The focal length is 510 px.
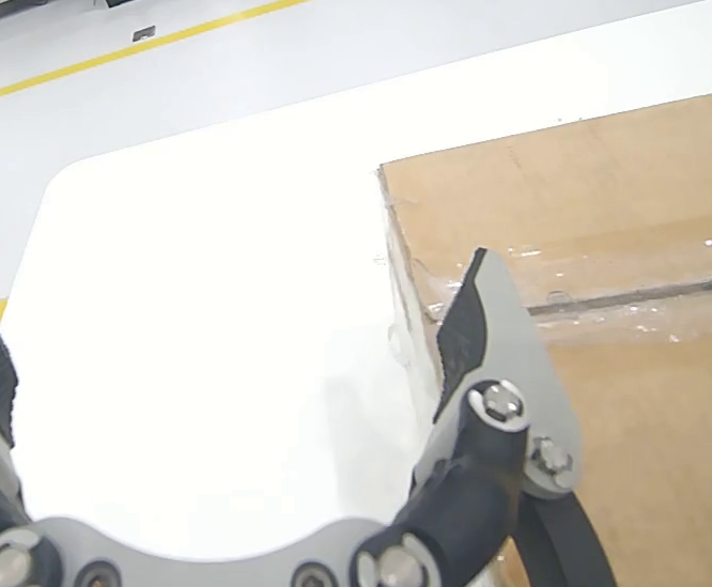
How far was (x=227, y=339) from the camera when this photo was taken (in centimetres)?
44.2

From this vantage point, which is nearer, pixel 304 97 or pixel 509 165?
pixel 509 165

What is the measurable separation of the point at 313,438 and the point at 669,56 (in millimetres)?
567

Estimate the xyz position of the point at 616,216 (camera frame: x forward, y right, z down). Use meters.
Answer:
(0.266, 0.117, -0.036)

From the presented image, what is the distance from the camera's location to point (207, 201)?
1.791 feet

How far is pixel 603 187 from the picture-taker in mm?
277

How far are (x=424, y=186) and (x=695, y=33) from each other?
0.543 meters

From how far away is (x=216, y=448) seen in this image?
0.384 metres

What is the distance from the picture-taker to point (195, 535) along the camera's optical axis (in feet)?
1.142

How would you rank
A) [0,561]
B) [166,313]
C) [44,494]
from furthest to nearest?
[166,313]
[44,494]
[0,561]

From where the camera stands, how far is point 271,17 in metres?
2.136

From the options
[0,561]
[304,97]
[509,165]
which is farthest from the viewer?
[304,97]

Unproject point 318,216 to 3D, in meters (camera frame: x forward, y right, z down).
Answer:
(0.520, -0.036, -0.077)

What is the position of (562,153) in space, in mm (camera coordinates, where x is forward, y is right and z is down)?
(291, 105, -73)

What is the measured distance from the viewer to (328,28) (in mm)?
2025

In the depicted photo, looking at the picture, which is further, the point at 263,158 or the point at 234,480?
the point at 263,158

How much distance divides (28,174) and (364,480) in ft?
6.003

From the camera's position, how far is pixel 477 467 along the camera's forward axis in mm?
88

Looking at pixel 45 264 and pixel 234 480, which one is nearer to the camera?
pixel 234 480

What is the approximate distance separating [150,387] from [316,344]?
0.145m

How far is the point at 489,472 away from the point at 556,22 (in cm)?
216.2

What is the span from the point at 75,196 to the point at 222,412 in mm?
370

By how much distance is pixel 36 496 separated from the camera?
1.194 feet
